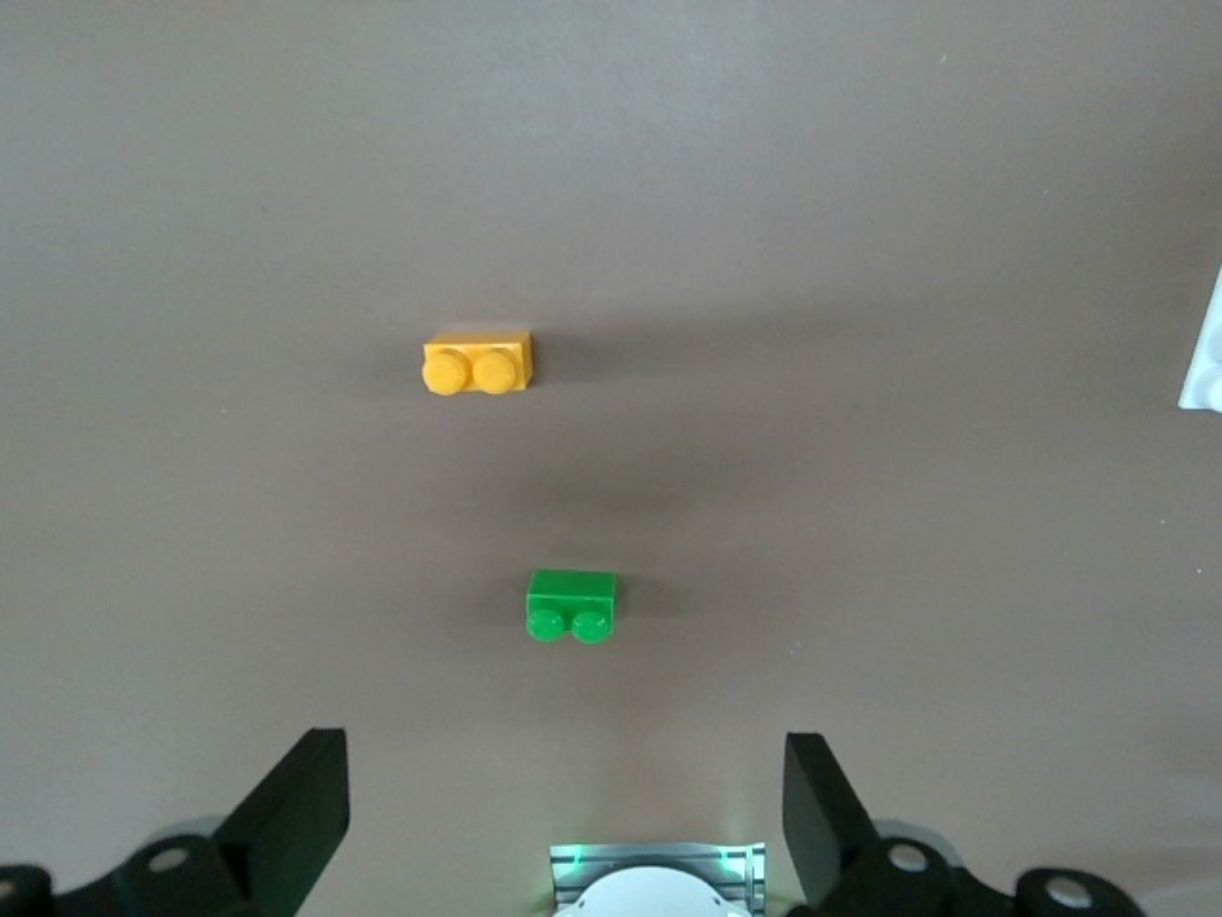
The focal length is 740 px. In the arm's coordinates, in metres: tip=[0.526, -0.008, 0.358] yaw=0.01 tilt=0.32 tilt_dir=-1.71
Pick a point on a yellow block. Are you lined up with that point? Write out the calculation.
Yellow block: pixel (468, 362)
Where the gripper would land: (624, 348)
Error right in the image: about -0.097 m
Error up in the image: about 0.002 m
Image right, in the arm's axes = (cos(yaw), sin(yaw)) = (cos(0.01), sin(0.01)) = (1.000, 0.010)
Image up, in the arm's axes = (-sin(yaw), cos(yaw)) = (-0.010, 1.000)
Move = error right * image right + error up * image up = -0.097 * (1.000, 0.010) + 0.002 * (-0.010, 1.000) = (-0.097, 0.001) m
Target = tip + move = (0.526, -0.008) + (-0.097, 0.001) = (0.429, -0.007) m
Length of the move = sqrt((-0.097)^2 + 0.001^2) = 0.097 m
Lined up (within 0.02 m)? 0.097 >= 0.02, so no
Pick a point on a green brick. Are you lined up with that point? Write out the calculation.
Green brick: pixel (566, 600)
Where the gripper would land: (624, 348)
Error right in the image: about -0.044 m
Error up in the image: about -0.172 m
Image right, in the arm's axes = (cos(yaw), sin(yaw)) = (cos(0.01), sin(0.01)) = (1.000, 0.010)
Image up, in the arm's axes = (-sin(yaw), cos(yaw)) = (-0.010, 1.000)
Move = error right * image right + error up * image up = -0.044 * (1.000, 0.010) + (-0.172) * (-0.010, 1.000) = (-0.042, -0.172) m
Target = tip + move = (0.526, -0.008) + (-0.042, -0.172) = (0.484, -0.180) m
Length of the move = sqrt((-0.042)^2 + (-0.172)^2) = 0.177 m
Lined up (within 0.02 m)? 0.177 >= 0.02, so no
